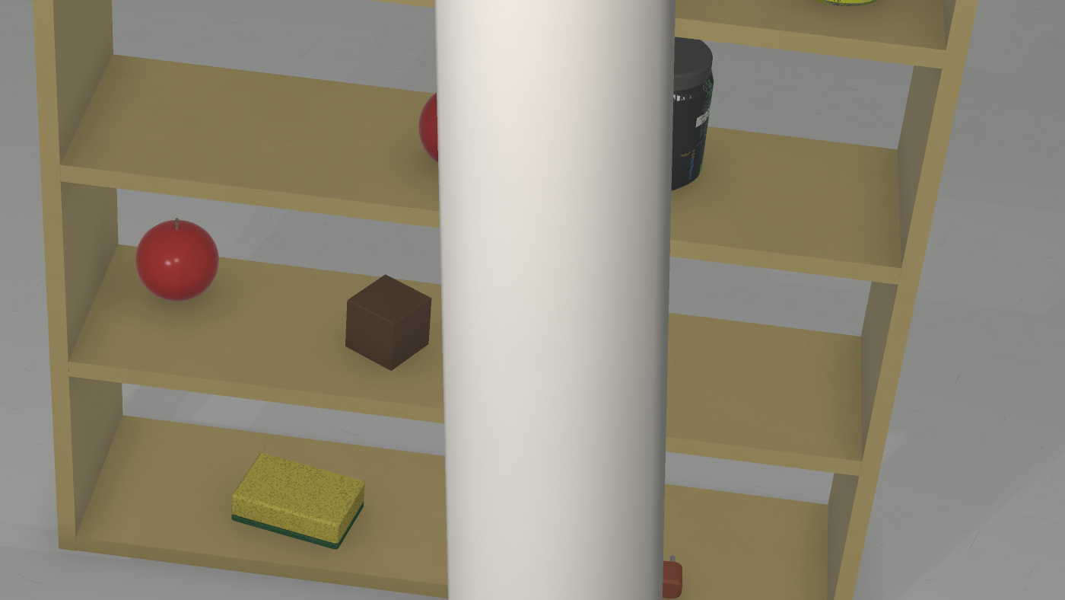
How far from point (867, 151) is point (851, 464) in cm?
25.2

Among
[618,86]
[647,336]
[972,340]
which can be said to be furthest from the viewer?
[972,340]

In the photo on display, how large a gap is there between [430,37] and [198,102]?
0.913 metres

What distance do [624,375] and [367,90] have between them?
4.383ft

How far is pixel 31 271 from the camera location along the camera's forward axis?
7.945ft

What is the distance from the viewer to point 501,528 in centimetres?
69.8

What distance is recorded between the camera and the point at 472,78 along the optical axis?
0.644 metres

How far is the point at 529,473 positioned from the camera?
0.687m

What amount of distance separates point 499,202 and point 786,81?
7.242 ft

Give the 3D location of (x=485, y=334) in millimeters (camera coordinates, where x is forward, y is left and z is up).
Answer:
(675, 13, -9)

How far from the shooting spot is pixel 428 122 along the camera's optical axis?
1.878 metres

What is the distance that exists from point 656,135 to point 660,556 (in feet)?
0.455

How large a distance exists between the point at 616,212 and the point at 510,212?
0.093 feet

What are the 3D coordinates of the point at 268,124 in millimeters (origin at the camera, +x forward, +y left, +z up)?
(1941, 208, 138)

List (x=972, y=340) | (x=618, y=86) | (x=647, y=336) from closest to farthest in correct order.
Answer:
(x=618, y=86) < (x=647, y=336) < (x=972, y=340)

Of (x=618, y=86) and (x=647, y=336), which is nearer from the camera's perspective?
(x=618, y=86)

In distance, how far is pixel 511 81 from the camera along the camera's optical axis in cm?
63.7

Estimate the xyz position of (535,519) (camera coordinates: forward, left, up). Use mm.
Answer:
(693, -1, -62)

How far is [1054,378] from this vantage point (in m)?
2.410

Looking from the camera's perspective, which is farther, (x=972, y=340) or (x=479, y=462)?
(x=972, y=340)

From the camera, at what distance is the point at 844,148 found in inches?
77.88

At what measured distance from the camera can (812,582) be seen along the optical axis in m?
2.122
